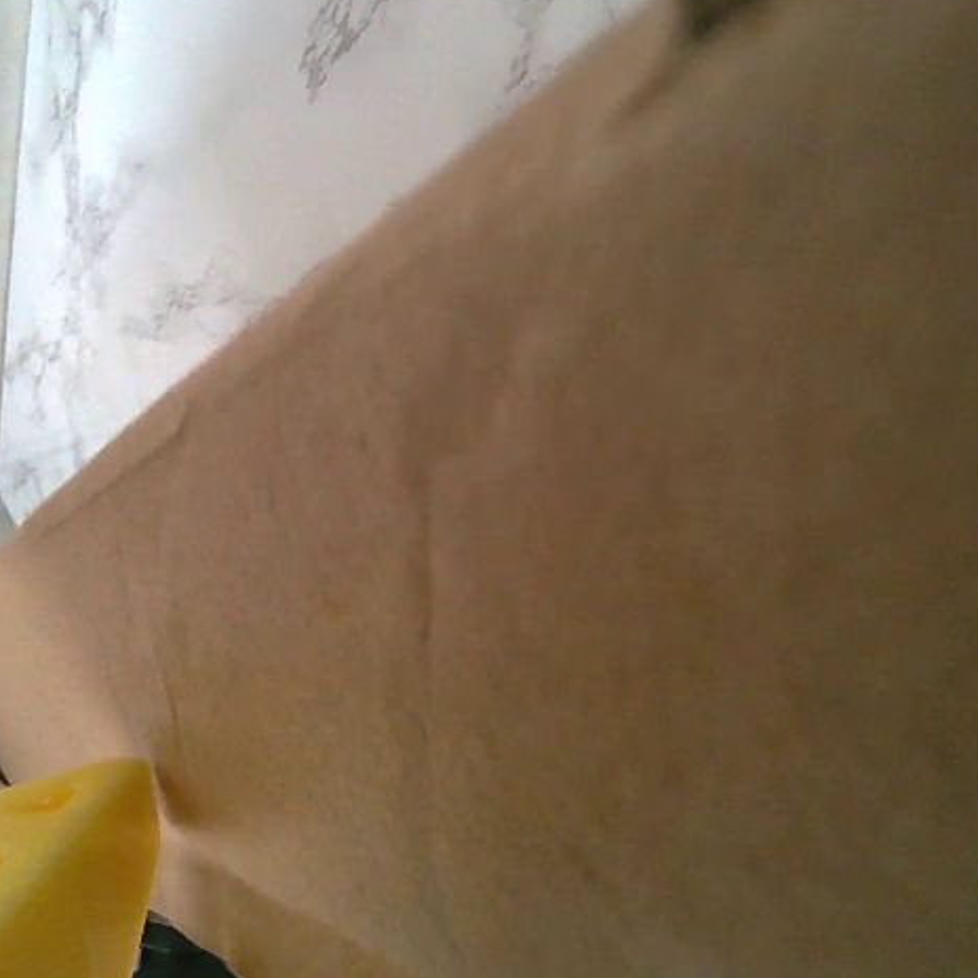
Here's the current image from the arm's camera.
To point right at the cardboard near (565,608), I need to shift 1 centimeter to the right and 4 centimeters up.
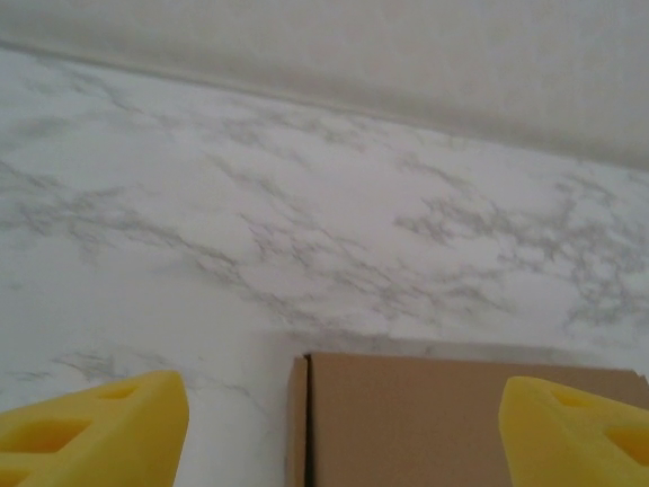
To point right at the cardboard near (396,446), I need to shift 3 centimeters to the right and 15 centimeters down.
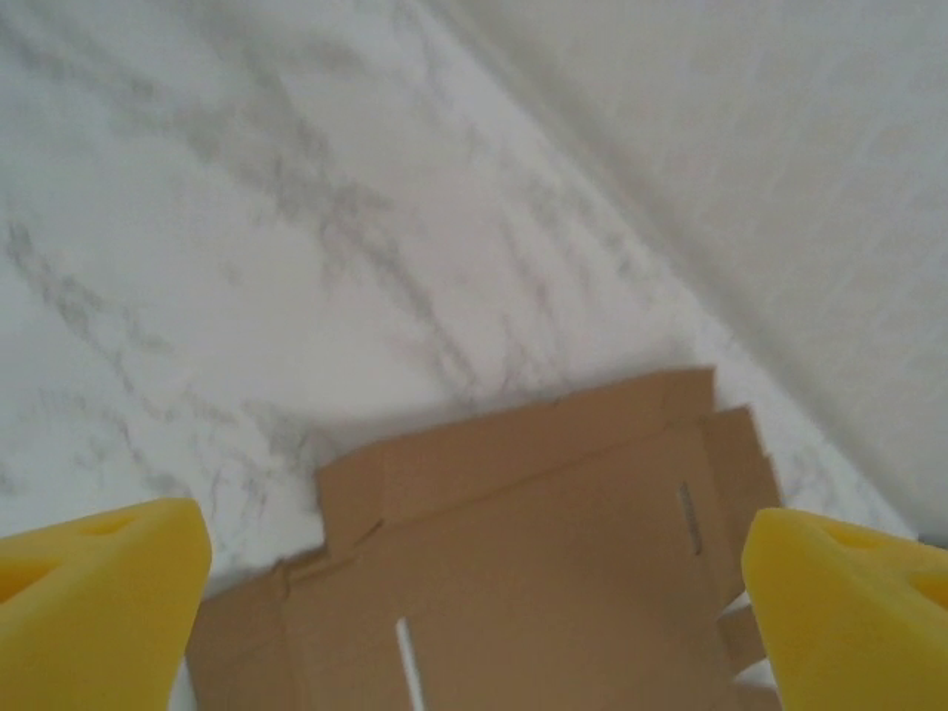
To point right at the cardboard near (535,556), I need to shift 4 centimeters to the right and 22 centimeters down.
